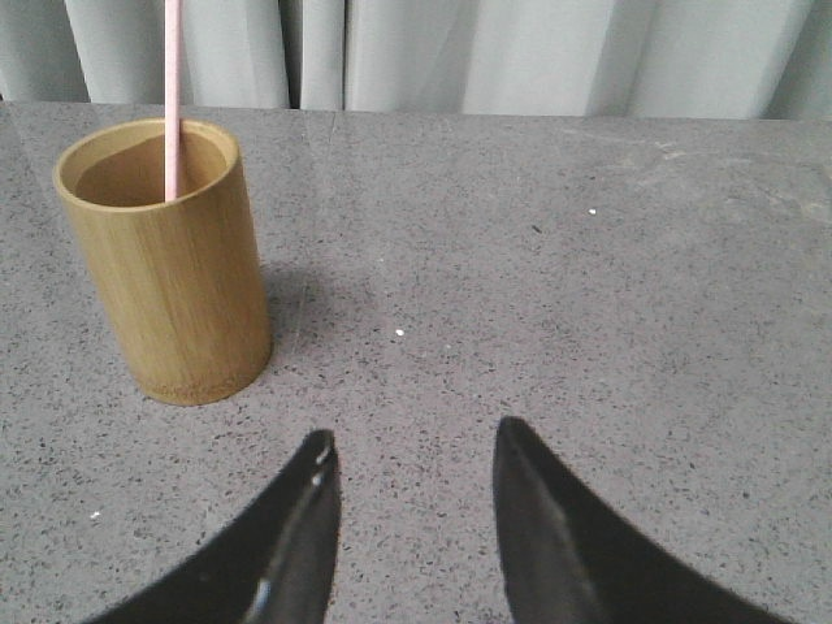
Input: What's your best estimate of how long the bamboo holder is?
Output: 14.8 centimetres
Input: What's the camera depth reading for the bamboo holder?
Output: 28.4 centimetres
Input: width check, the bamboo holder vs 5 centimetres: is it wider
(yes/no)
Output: yes
